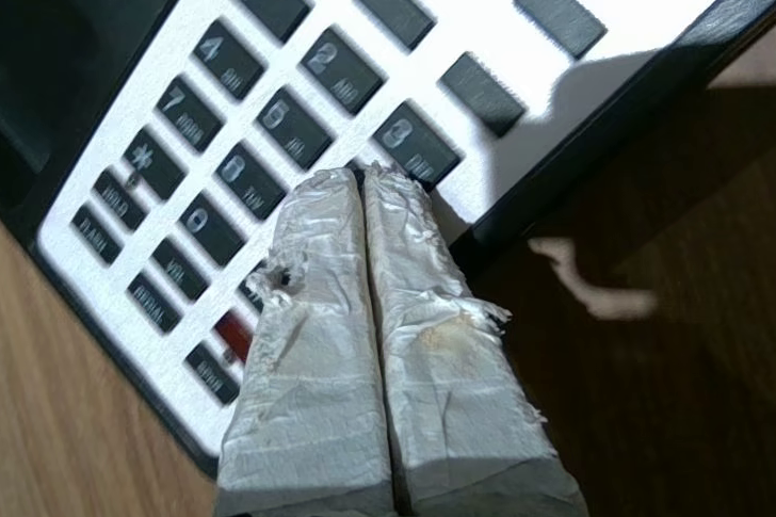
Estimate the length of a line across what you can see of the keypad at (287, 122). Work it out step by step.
Actual span ≈ 1.4 cm
Edges: (270, 103), (318, 157)
Apparent span = √((318 - 270)² + (157 - 103)²) = 72 px
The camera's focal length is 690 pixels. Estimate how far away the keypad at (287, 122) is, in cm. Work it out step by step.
Depth = focal length · actual span / apparent span = 690 · 1.4 / 72 = 13.4 cm
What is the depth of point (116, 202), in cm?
15.4
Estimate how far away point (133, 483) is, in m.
0.207
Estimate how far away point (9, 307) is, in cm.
21.8
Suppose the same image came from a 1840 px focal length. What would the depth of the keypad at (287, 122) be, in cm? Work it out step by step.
Depth = focal length · actual span / apparent span = 1840 · 1.4 / 72 = 35.8 cm
